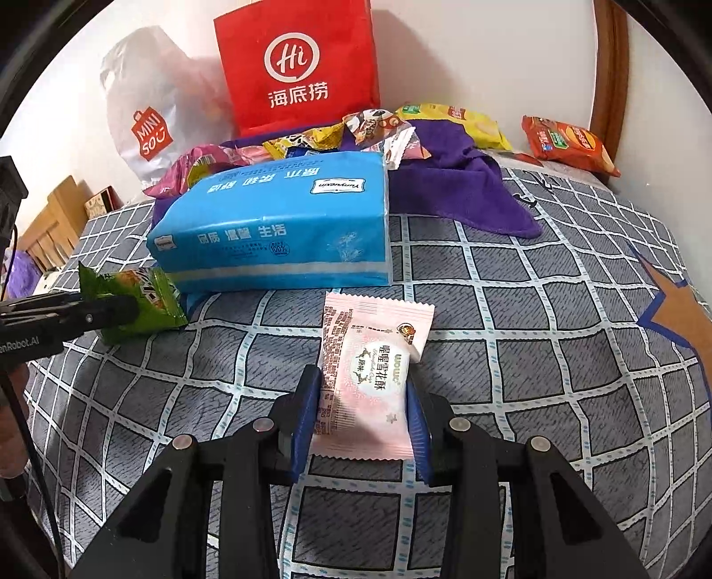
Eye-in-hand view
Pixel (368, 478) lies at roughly 9.0 centimetres from the camera.
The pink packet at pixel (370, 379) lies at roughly 10.7 centimetres from the camera.
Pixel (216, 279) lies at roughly 16.0 centimetres from the camera.
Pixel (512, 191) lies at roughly 22.9 centimetres from the camera.
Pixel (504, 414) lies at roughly 10.4 centimetres from the camera.
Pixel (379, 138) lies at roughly 24.3 centimetres from the camera.
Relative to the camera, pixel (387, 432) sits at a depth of 9.8 centimetres.
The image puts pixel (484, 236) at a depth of 18.7 centimetres.
